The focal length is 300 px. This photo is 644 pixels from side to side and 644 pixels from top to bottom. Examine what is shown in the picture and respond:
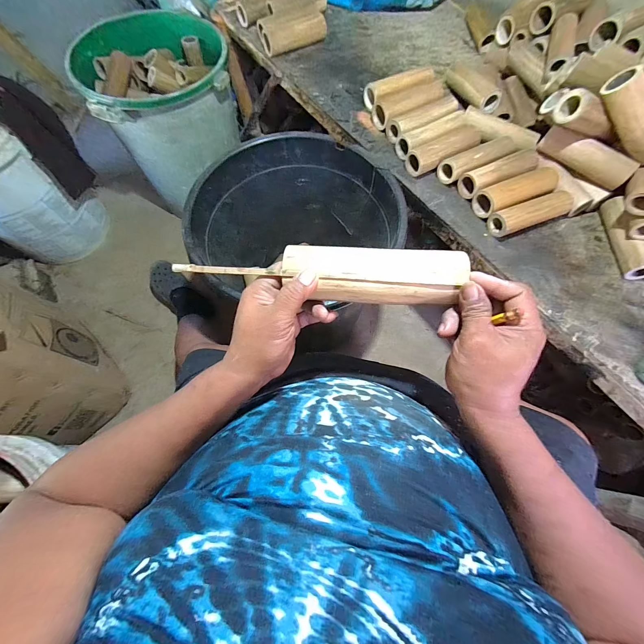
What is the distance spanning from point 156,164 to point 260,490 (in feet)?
3.674

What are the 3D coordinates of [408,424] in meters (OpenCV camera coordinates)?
(0.085, 0.100, 0.291)

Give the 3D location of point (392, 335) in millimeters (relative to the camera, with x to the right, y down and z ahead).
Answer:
(261, 49, 1103)

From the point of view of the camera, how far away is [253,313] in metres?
0.275

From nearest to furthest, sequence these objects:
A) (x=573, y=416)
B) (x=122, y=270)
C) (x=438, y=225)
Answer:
(x=438, y=225), (x=573, y=416), (x=122, y=270)

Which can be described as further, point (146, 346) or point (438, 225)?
point (146, 346)

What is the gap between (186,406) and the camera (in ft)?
0.938

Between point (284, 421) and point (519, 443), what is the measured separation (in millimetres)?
213

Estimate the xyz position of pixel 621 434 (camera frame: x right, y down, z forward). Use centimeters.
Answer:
(76.5, 28.7, 75.7)

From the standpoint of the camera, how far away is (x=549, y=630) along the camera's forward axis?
0.193 metres

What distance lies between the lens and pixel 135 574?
18.8cm

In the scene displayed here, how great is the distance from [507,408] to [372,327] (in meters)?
0.851

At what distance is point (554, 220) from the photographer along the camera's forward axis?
65.6 centimetres

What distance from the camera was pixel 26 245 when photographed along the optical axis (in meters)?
1.081

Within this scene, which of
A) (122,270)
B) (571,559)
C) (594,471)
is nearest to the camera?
(571,559)

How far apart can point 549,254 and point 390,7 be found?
943mm

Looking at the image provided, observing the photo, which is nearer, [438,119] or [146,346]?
[438,119]

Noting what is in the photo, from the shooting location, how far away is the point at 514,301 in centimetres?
26.1

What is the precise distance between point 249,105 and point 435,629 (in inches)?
59.85

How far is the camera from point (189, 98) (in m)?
0.854

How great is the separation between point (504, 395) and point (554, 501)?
9.9cm

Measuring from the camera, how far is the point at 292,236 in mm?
985

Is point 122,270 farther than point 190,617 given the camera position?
Yes
